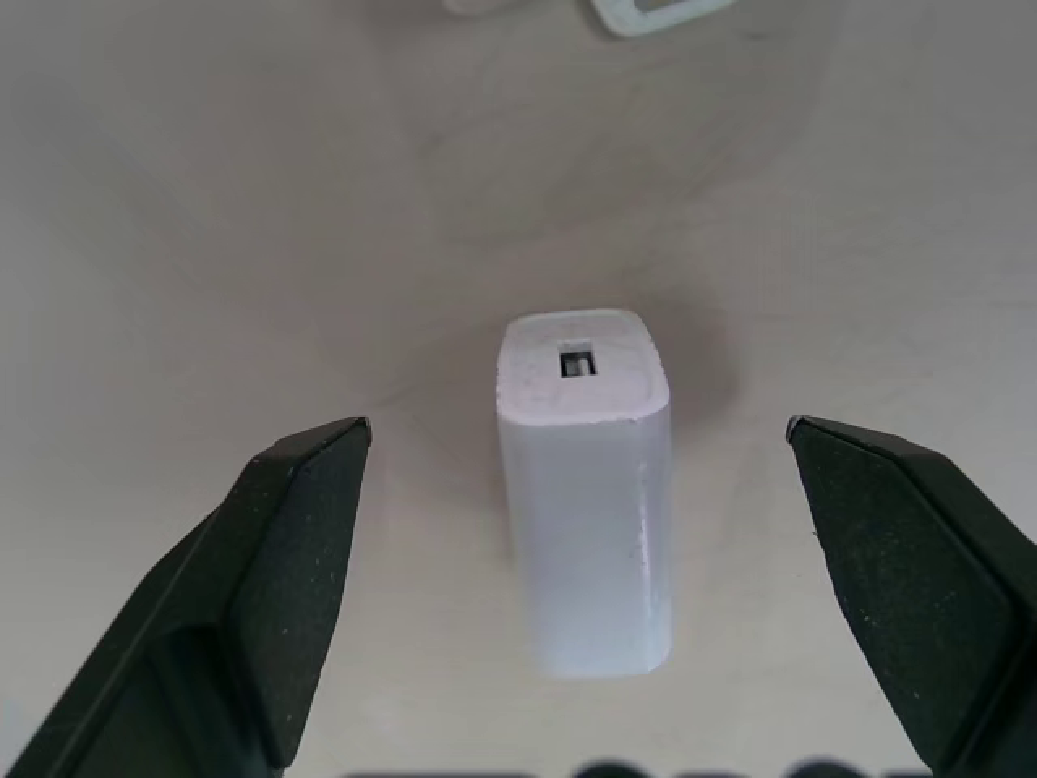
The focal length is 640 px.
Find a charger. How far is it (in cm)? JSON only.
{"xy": [582, 485], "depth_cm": 9.3}
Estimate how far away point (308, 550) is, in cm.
7.6
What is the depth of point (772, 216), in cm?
10.9
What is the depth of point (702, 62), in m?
0.097
